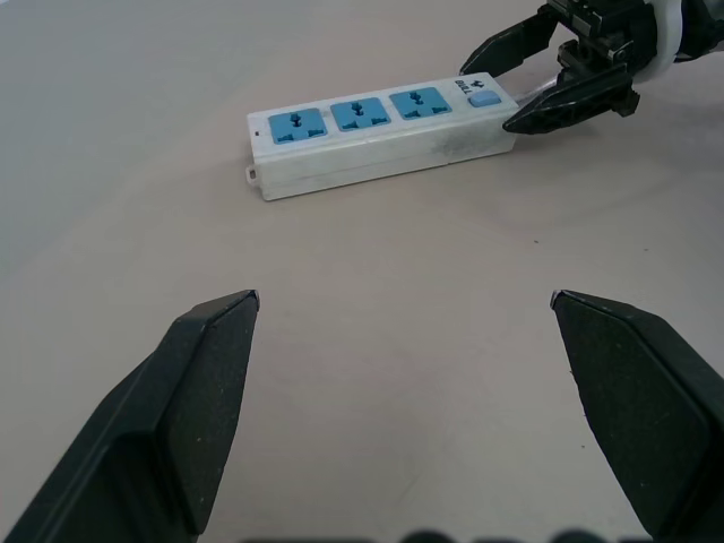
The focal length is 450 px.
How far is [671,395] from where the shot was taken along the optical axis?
0.064 m

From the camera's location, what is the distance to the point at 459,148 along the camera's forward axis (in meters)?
0.284

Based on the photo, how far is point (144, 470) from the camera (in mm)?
59

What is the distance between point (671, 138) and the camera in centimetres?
30.1

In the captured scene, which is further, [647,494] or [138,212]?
[138,212]

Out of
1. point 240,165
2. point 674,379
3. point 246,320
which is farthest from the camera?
point 240,165

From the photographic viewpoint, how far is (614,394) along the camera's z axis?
78 mm

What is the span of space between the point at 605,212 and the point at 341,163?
15.9 centimetres

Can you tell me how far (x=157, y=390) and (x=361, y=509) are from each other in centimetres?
12.8

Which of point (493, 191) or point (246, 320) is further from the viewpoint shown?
point (493, 191)

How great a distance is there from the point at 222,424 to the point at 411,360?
0.448 feet

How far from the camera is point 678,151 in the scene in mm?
293

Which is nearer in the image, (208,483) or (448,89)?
(208,483)

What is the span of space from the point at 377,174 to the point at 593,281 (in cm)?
13.9

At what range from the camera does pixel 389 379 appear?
0.650ft

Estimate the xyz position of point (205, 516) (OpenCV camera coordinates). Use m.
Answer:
(-0.025, 0.039, 0.070)

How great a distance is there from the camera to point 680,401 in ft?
0.203

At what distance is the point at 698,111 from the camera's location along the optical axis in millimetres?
320

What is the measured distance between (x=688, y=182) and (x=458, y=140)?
14.4cm

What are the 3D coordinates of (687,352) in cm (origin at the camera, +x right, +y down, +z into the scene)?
(5.1, 1.2, 6.9)

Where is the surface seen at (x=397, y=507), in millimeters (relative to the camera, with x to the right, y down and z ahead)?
(13, 88, 165)

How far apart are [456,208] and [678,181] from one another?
0.463 ft

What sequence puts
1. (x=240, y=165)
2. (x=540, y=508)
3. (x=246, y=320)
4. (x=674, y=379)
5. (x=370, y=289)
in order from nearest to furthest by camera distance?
(x=674, y=379)
(x=246, y=320)
(x=540, y=508)
(x=370, y=289)
(x=240, y=165)
